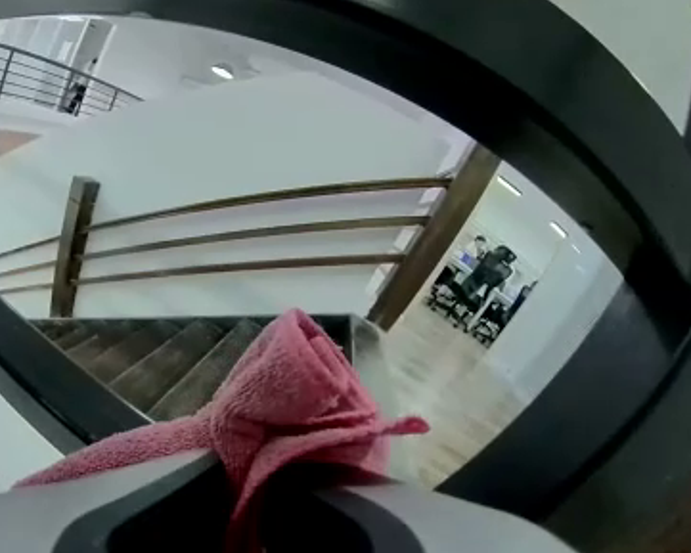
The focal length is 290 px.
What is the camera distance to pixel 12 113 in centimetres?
217.8

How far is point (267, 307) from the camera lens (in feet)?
5.01

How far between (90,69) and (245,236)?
5.73m

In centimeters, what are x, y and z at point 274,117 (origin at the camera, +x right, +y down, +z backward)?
(-29.5, -76.3, -128.5)

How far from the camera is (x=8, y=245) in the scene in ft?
4.67

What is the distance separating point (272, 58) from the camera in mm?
4869

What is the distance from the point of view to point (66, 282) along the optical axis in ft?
4.61

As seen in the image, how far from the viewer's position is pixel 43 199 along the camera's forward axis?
1367mm

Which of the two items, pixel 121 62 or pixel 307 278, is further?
pixel 121 62

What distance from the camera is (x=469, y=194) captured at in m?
1.35

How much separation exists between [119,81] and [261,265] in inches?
238.89

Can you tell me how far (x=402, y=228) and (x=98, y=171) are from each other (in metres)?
1.82

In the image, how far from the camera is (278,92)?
126.6 centimetres

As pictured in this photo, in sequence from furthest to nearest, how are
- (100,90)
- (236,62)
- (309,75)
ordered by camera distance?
(236,62)
(100,90)
(309,75)

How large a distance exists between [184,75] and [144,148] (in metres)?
6.29

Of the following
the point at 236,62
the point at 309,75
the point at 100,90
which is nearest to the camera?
the point at 309,75

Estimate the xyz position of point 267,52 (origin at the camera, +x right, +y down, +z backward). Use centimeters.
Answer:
(-119.6, -436.4, -482.8)

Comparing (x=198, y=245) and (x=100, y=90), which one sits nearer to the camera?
(x=198, y=245)

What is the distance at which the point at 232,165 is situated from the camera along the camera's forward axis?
1324 millimetres

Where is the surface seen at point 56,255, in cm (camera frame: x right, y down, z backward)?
(-193.4, -22.0, -134.6)

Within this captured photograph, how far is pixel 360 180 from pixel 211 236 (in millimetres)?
796

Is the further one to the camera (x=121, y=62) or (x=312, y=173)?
(x=121, y=62)

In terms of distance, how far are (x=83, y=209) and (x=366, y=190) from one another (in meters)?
1.70
